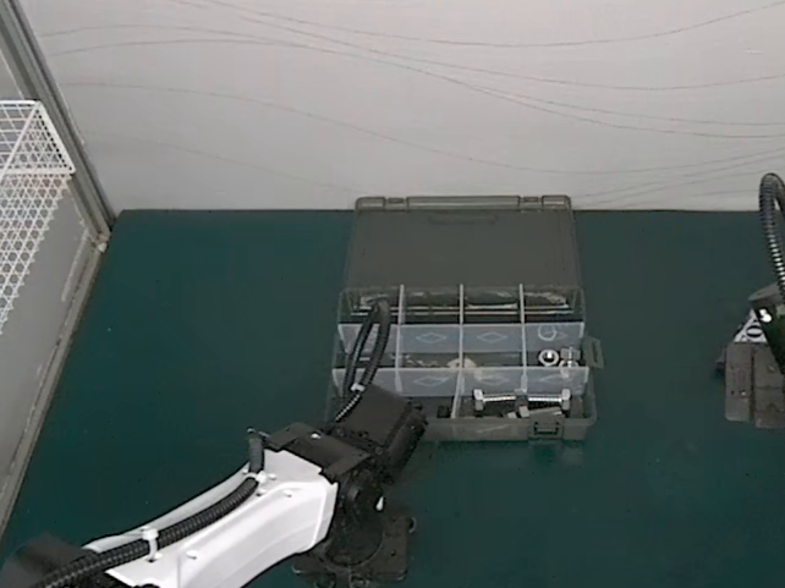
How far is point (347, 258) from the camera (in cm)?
116.8
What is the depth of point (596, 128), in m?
1.18
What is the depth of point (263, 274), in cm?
115.9
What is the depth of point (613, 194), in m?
1.25
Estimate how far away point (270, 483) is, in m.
0.60
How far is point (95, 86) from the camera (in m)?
1.10
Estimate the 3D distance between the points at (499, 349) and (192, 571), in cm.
60.3
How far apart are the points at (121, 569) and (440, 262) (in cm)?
71.5
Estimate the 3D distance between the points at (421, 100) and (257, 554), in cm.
69.8
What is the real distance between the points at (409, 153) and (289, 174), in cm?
17.1
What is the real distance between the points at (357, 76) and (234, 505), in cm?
68.2
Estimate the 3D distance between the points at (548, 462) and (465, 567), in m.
0.17
